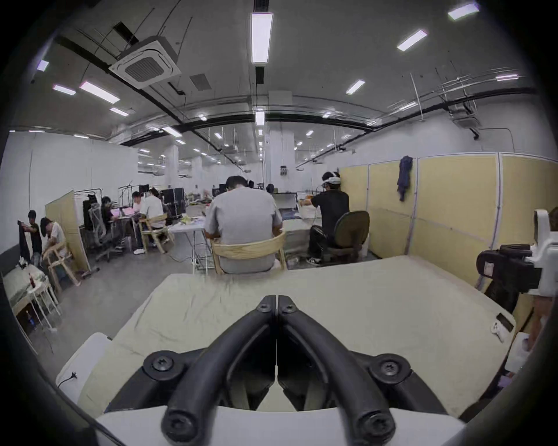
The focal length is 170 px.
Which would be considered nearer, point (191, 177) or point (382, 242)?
point (382, 242)

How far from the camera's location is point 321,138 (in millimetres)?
7640

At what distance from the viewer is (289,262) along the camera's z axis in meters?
2.124

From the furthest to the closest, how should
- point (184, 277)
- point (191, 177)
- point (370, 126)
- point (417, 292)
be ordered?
1. point (191, 177)
2. point (370, 126)
3. point (184, 277)
4. point (417, 292)

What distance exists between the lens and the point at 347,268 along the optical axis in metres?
1.051

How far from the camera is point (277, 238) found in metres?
1.061

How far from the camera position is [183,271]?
1942 mm

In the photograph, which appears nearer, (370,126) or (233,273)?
(233,273)

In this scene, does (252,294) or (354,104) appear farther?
(354,104)

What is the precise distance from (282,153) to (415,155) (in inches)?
222.46

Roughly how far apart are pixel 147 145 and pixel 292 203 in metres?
7.557

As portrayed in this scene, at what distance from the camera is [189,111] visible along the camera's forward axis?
4969 mm

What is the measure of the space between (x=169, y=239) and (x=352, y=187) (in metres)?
3.892

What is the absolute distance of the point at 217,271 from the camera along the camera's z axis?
108.1 cm

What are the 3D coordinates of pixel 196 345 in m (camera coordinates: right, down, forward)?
(-0.320, 0.470, 0.475)

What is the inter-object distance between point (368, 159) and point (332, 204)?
26.931ft

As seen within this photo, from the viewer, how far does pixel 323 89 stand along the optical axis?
17.437 ft

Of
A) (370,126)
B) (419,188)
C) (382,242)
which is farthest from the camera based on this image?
(370,126)

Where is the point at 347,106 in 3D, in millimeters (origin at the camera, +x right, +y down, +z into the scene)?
(3292, -5709, 6280)

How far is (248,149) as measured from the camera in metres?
7.403

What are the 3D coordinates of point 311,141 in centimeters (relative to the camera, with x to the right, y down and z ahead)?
(164.9, -417.6, 759.4)

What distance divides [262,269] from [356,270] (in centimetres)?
63.3

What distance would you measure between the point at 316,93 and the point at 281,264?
25.101 feet
